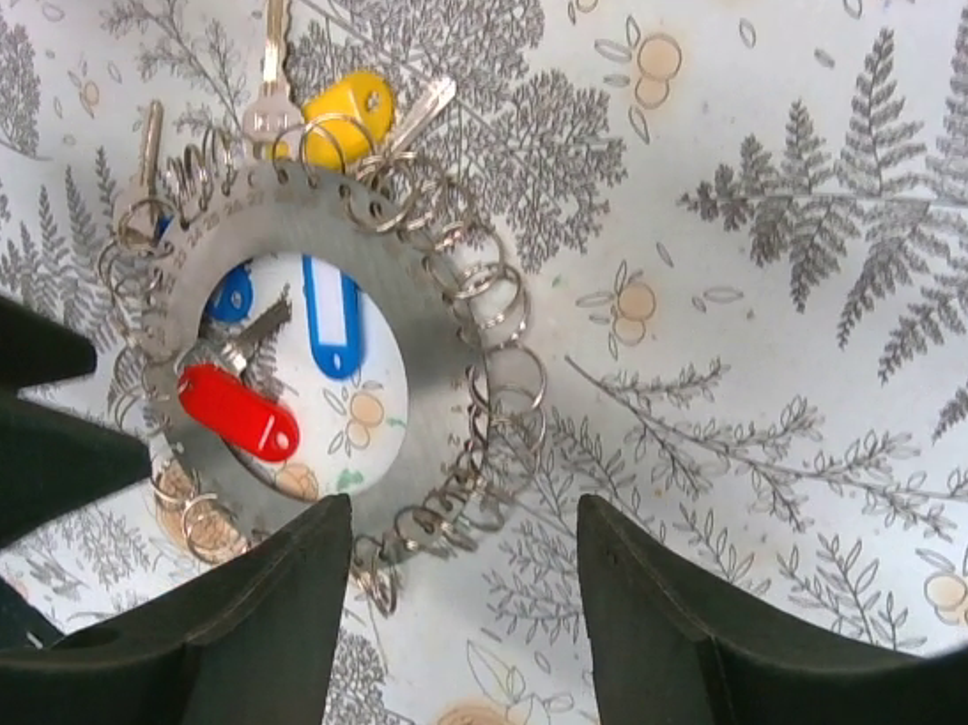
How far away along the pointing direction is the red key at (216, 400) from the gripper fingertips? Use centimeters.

About 8.4 cm.

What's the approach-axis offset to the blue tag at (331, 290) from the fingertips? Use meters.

Something like 0.095 m.

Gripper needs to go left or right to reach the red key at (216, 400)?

Left!

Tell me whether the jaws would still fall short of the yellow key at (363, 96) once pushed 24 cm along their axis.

No.

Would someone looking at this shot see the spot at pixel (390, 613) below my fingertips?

Yes.

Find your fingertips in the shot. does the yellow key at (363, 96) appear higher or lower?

The yellow key at (363, 96) is higher in the shot.

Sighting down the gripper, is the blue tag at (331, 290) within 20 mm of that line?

No.

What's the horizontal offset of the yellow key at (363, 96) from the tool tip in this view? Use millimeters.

That's 30 mm left.

